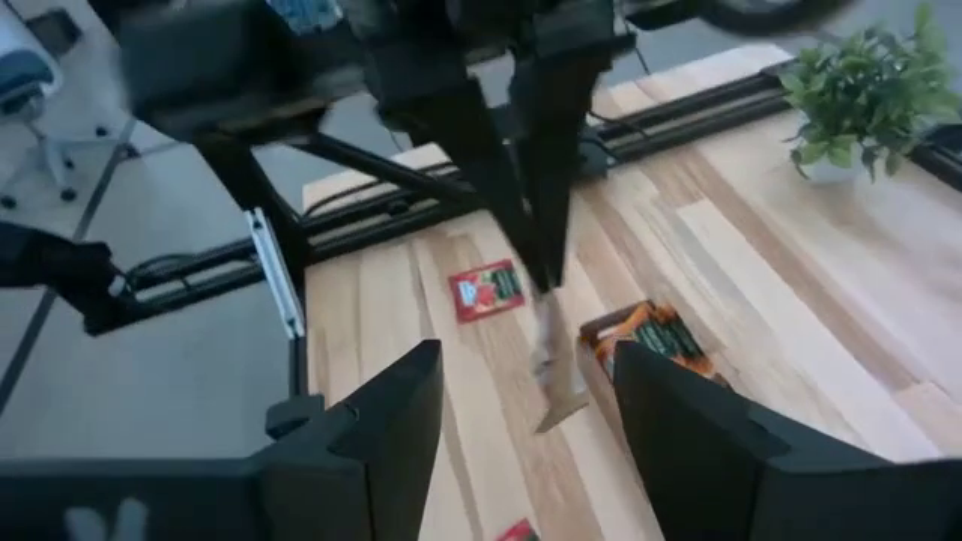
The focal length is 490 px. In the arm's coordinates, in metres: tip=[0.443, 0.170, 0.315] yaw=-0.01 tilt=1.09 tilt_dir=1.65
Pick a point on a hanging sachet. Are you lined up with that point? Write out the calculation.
Hanging sachet: at (556, 368)
Going straight down, the gripper lands: below the picture
Gap right in the picture ~ 0.006 m
Gap up in the picture ~ 0.023 m
Picture right, in the arm's axes = (cos(yaw), sin(yaw)) = (cos(-0.01), sin(-0.01)) = (1.000, -0.010)
Picture up, in the arm's axes = (-sin(yaw), cos(yaw)) = (0.010, 1.000)
Move = gap right * picture right + gap up * picture up = 0.006 * (1.000, -0.010) + 0.023 * (0.010, 1.000) = (0.006, 0.023) m
Goal = tip + move = (0.443, 0.170) + (0.006, 0.023) = (0.449, 0.193) m
Distance to move = sqrt(0.006**2 + 0.023**2) = 0.024 m
Lined up (within 0.02 m)? 0.024 >= 0.02, so no
